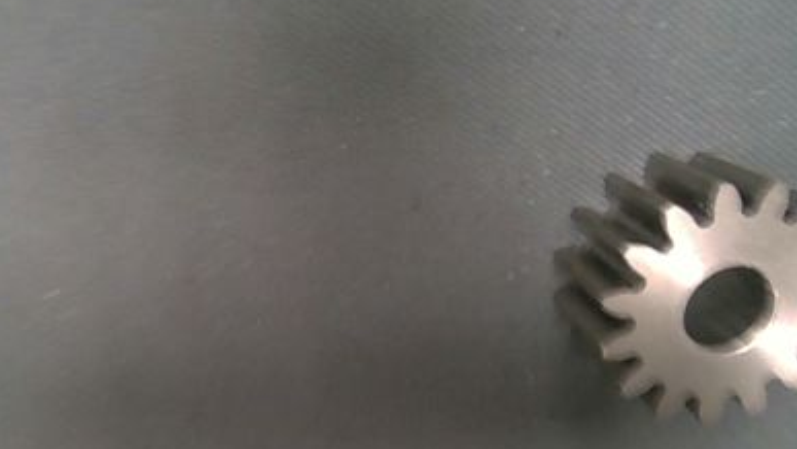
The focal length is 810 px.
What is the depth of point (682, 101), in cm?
14.5
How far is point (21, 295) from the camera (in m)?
0.15
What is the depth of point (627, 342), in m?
0.13
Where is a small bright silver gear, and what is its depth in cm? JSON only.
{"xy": [651, 303], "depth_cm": 13.1}
